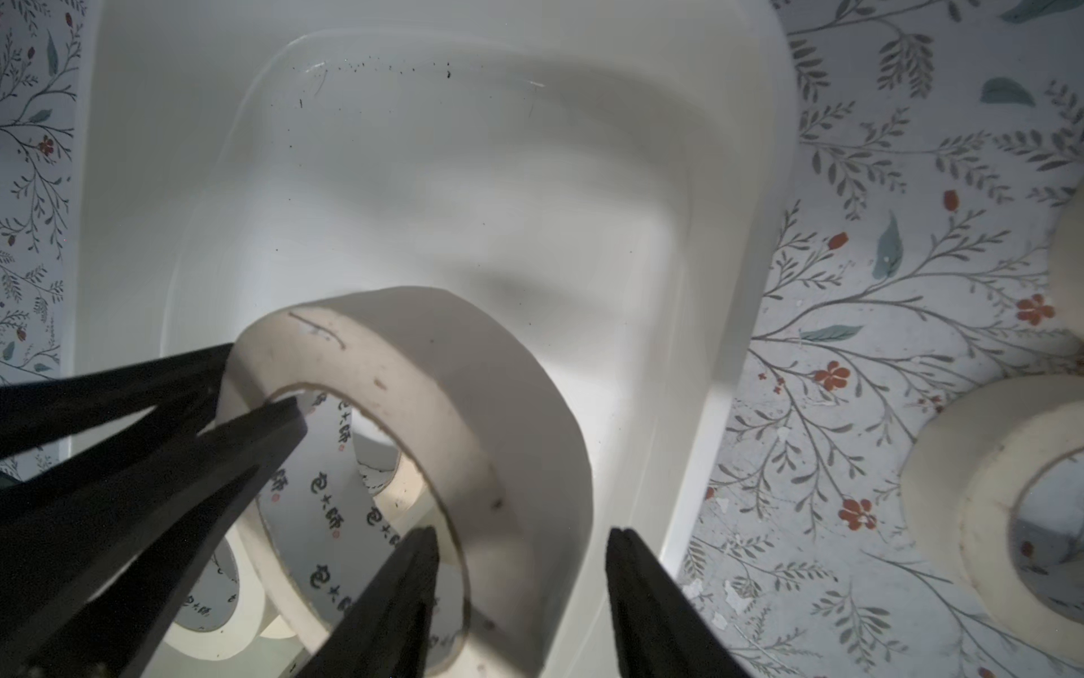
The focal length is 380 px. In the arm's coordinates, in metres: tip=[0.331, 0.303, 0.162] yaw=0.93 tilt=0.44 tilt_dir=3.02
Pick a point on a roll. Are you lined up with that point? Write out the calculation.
Roll: at (954, 524)
Going straight down, the gripper lands at: (581, 398)
Error right in the picture ≈ 0.200 m
Error up in the picture ≈ -0.053 m
Picture right, in the arm's axes = (cos(yaw), sin(yaw)) = (cos(0.93), sin(0.93)) = (0.598, 0.802)
Picture up, in the arm's axes = (-sin(yaw), cos(yaw)) = (-0.802, 0.598)
Move = error right × picture right + error up × picture up = 0.200 × (0.598, 0.802) + (-0.053) × (-0.802, 0.598) = (0.162, 0.129) m
New position = tip + move = (0.331, 0.303) + (0.162, 0.129) = (0.493, 0.432) m
Length of the move = √(0.162² + 0.129²) = 0.207 m
Lined up (within 0.02 m)? 0.207 ≥ 0.02, so no
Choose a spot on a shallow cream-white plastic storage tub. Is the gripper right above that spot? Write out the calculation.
Shallow cream-white plastic storage tub: at (540, 159)
Going straight down, the gripper lands at: (581, 398)
Error right in the picture ≈ -0.027 m
Error up in the picture ≈ 0.136 m
Picture right, in the arm's axes = (cos(yaw), sin(yaw)) = (cos(0.93), sin(0.93)) = (0.598, 0.802)
Picture up, in the arm's axes = (-sin(yaw), cos(yaw)) = (-0.802, 0.598)
Move = error right × picture right + error up × picture up = -0.027 × (0.598, 0.802) + 0.136 × (-0.802, 0.598) = (-0.125, 0.060) m
New position = tip + move = (0.331, 0.303) + (-0.125, 0.060) = (0.206, 0.363) m
Length of the move = √((-0.125)² + 0.060²) = 0.139 m
Lined up (within 0.02 m)? 0.139 ≥ 0.02, so no
